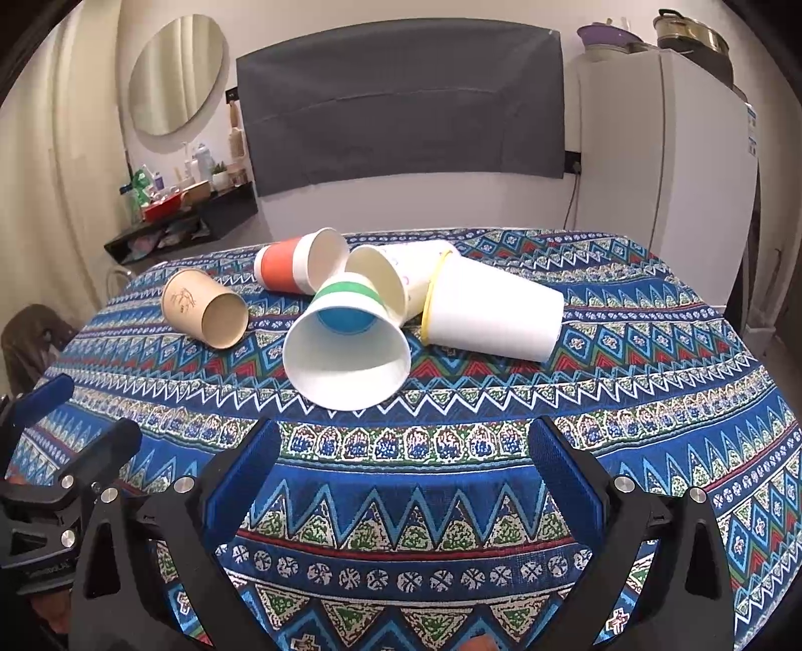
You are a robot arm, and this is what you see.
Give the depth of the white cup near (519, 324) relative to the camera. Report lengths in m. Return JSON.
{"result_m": 0.189}
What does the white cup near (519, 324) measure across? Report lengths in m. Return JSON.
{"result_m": 0.058}
